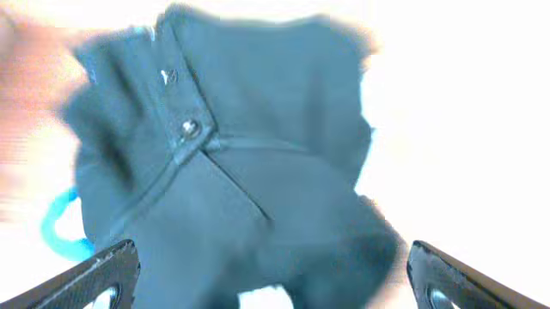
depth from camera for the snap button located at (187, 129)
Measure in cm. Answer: About 16.7cm
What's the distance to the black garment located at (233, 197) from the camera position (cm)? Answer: About 15.6cm
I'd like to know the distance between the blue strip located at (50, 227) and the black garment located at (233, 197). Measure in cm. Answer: About 18.9cm
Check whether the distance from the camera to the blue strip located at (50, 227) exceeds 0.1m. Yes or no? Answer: Yes
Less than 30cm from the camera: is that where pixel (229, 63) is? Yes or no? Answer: Yes
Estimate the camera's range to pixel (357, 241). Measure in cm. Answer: About 14.9cm
